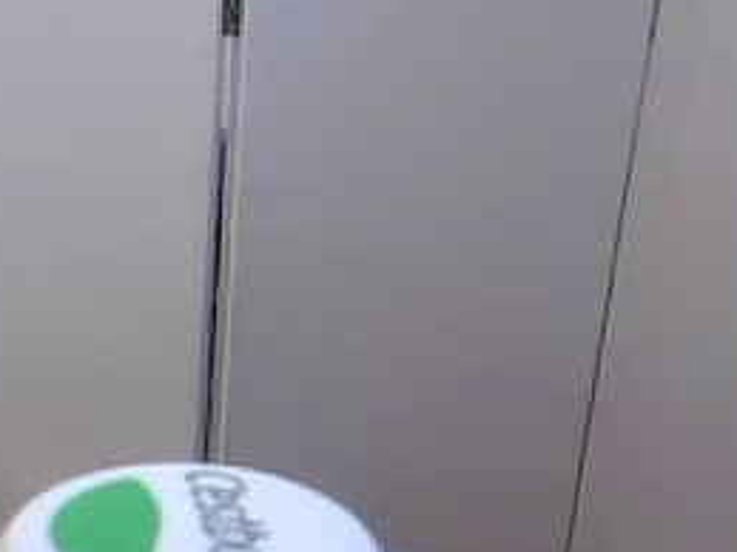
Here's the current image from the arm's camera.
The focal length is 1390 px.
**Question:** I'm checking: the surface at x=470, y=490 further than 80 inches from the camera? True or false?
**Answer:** false

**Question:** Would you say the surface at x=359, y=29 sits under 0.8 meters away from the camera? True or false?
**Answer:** false

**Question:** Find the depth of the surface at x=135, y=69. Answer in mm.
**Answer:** 1201 millimeters or so.

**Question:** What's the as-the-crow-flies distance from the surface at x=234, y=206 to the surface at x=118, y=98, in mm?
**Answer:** roughly 146 millimeters

